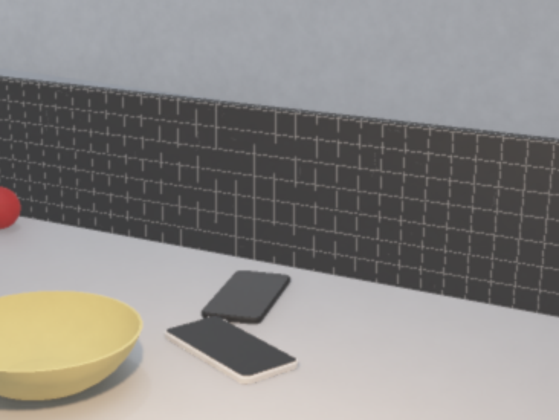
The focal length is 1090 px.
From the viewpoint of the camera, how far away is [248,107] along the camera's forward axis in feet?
5.236

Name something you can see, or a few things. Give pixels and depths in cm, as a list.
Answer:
- bowl (38, 342): 107.6 cm
- phone (231, 350): 107.2 cm

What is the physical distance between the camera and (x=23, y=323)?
3.551 ft

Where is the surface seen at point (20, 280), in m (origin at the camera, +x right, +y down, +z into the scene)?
(-0.305, 0.082, 1.275)

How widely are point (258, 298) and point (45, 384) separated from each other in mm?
332

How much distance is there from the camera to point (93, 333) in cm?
107.5

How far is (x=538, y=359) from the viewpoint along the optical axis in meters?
1.080

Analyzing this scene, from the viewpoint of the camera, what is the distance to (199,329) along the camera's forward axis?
3.682 ft

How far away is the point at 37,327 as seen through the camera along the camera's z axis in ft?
3.558

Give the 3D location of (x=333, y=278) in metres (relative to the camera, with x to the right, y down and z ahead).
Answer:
(0.064, 0.081, 1.291)

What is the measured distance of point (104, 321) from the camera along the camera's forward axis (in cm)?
107.6

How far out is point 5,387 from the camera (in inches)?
36.76
